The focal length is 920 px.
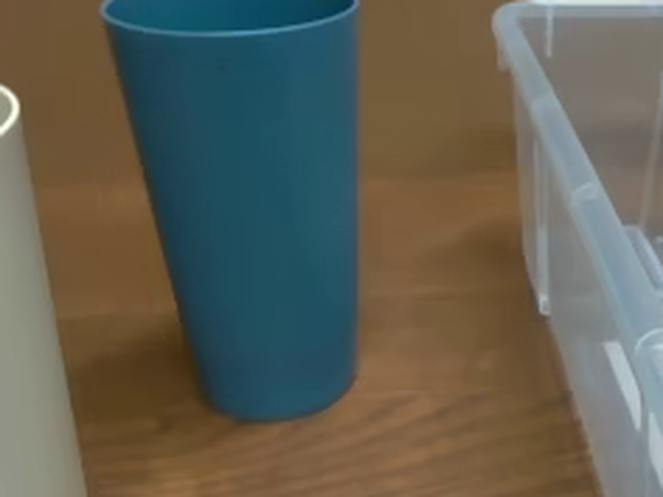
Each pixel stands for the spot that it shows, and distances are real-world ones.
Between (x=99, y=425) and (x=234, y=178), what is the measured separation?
134 millimetres

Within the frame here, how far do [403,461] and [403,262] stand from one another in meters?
0.165

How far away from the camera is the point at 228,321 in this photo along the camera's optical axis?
372 millimetres

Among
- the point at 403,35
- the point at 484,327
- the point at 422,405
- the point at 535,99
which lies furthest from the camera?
the point at 403,35

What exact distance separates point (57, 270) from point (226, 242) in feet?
0.674

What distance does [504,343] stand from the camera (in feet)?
1.405

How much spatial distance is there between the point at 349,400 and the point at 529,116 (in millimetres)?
146

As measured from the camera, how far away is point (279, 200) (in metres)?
0.341

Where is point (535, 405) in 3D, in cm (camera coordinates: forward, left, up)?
(38.4, -8.7, -6.8)

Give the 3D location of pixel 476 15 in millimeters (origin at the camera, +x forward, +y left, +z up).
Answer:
(567, -90, 145)

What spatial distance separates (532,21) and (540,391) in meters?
0.186

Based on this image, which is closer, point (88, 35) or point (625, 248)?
point (625, 248)

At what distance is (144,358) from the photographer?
44.6 cm

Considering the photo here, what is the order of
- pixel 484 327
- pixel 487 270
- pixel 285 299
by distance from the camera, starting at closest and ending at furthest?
1. pixel 285 299
2. pixel 484 327
3. pixel 487 270

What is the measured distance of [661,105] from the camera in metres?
0.466

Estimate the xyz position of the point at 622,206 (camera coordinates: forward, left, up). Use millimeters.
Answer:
(494, -162, 24)

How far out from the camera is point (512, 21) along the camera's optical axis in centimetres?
43.7

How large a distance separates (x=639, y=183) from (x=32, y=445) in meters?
0.342

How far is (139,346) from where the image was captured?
0.456 m

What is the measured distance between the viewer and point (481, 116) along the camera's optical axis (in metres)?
0.598

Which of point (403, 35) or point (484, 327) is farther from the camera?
point (403, 35)

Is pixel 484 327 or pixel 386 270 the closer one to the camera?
pixel 484 327

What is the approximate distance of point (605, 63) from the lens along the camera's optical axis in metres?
0.458
